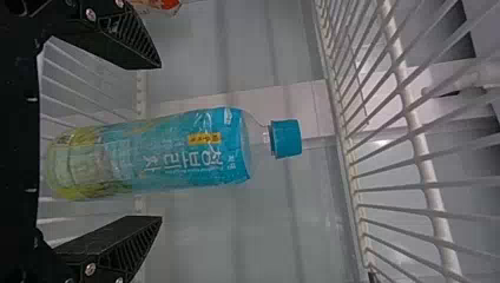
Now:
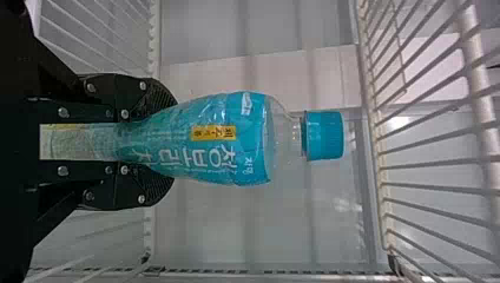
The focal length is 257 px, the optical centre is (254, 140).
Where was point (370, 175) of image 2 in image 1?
[347, 197]
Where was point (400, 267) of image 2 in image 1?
[378, 282]
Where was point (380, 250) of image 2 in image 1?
[361, 269]
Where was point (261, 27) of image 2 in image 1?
[240, 66]
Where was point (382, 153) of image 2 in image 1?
[355, 177]
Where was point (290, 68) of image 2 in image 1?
[269, 103]
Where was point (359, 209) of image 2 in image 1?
[340, 228]
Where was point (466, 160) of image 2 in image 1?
[413, 185]
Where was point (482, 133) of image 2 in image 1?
[421, 163]
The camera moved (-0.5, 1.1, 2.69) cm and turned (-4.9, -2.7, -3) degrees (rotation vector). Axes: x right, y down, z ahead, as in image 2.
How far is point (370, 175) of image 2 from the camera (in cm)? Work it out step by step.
Same point in image 1: (347, 197)
Lens distortion: small
With the camera's turn undone = (347, 197) rotated by (4.9, 2.7, 3) degrees = (357, 180)
Disparity in x = 357 - 370 = -13 px
Pixels from centre = 357 - 254 = 103 px
Depth = (focal length * move right - pixels from centre * move ahead) / disparity = (257 * (-0.5) - 103 * 2.69) / (-13) = (-128.5 - 277.07) / (-13) = -405.57 / (-13) = 31.2 cm
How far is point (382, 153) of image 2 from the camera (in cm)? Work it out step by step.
Same point in image 1: (355, 177)
Lens distortion: small
With the camera's turn undone = (355, 177) rotated by (4.9, 2.7, 3) degrees = (367, 161)
Disparity in x = 367 - 382 = -15 px
Pixels from centre = 367 - 254 = 113 px
Depth = (focal length * move right - pixels from centre * move ahead) / disparity = (257 * (-0.5) - 113 * 2.69) / (-15) = (-128.5 - 303.97) / (-15) = -432.47 / (-15) = 28.8 cm
